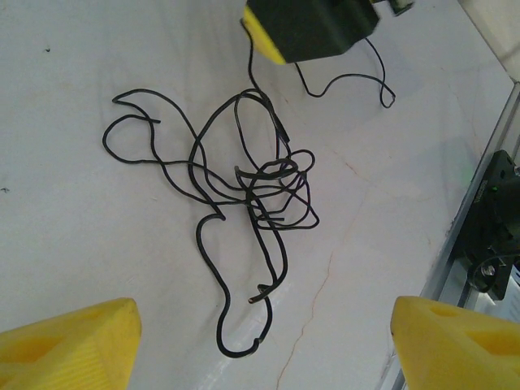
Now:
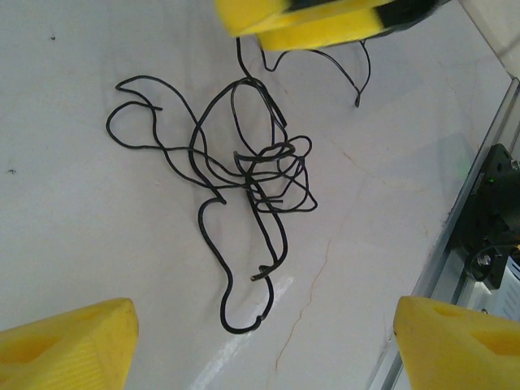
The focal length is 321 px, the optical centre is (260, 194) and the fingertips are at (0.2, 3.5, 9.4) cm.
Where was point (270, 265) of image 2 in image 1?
[270, 284]
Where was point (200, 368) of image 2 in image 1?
out of view
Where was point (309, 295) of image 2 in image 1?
[311, 311]
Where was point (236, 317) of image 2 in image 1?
[234, 338]
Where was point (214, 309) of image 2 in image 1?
[211, 329]
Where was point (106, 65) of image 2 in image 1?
[102, 77]
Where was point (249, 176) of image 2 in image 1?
[249, 192]
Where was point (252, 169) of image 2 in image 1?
[253, 184]
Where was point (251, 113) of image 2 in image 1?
[252, 125]
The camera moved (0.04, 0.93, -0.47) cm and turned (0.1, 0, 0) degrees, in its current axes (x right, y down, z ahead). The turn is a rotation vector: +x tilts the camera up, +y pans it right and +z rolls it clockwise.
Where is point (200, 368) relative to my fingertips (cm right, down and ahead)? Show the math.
Same point in image 1: out of view, so can't triangulate
Depth by eye ≈ 16.7 cm
Right of the camera ≈ -3.2 cm
Down from the camera ≈ 9.2 cm
From the fingertips = (right, down, depth) − fingertips = (-3.2, 9.2, 16.7) − (0.2, 3.5, 9.4) = (-3.4, 5.7, 7.3) cm
Between the fingers? no
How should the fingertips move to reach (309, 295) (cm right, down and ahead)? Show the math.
Same point in image 1: (311, 311)
Lens distortion: small
Without the rotation = (311, 311) rotated by (-0.1, 0, 0) degrees = (311, 312)
Disparity in y = 312 − 295 = 17 px
Pixels from centre = 312 − 194 = 118 px
Depth = (focal length × move down − pixels from centre × move ahead) ÷ disparity = (321 × 0.93 − 118 × (-0.47)) ÷ 17 = (298.53 − (-55.46)) ÷ 17 = 353.99 ÷ 17 = 20.8 cm
Right of the camera = (x − centre x) × depth ÷ focal length = (309 − 260) × 20.8 ÷ 321 = 3.2 cm
Down from the camera = (y − centre y) × depth ÷ focal length = (295 − 194) × 20.8 ÷ 321 = 6.5 cm
From the fingertips = (right, down, depth) − fingertips = (3.2, 6.5, 20.8) − (0.2, 3.5, 9.4) = (3.0, 3.0, 11.4) cm
Between the fingers? no
